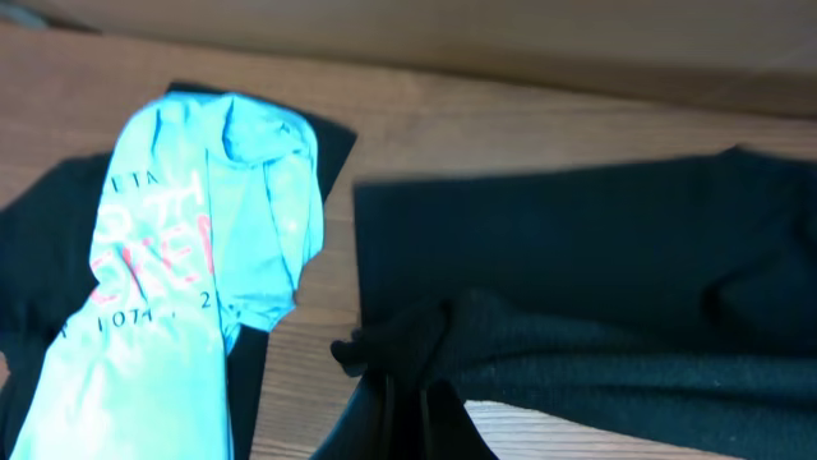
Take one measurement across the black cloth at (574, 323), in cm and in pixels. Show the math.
Actual size ≈ 23.3 cm
Opposite edges: (574, 171), (574, 419)
Apparent size = 419 − 171 = 248 px
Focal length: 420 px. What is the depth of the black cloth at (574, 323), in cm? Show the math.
Depth = focal length × actual size / apparent size = 420 × 23.3 / 248 = 39.5 cm
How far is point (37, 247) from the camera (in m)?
0.386
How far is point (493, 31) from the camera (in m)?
0.340
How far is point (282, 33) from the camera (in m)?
0.396
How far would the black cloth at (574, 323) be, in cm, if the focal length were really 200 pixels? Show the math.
Depth = focal length × actual size / apparent size = 200 × 23.3 / 248 = 18.8 cm
